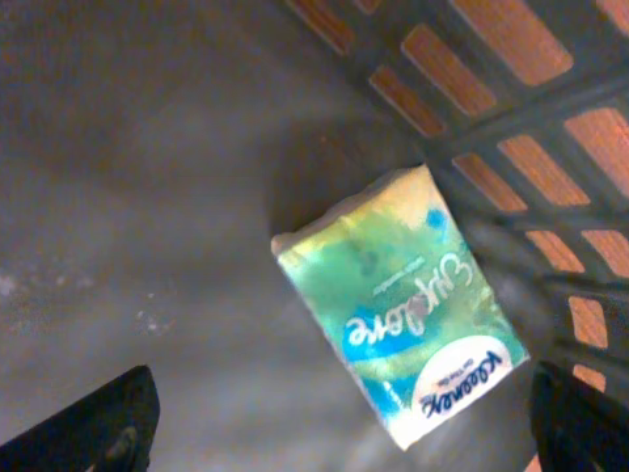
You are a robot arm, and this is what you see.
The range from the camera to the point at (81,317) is 139 millimetres.
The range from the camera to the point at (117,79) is 135 millimetres.
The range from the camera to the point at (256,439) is 149 millimetres.
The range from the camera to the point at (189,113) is 138 millimetres.
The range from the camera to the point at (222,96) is 139 millimetres.
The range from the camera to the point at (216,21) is 137 millimetres.
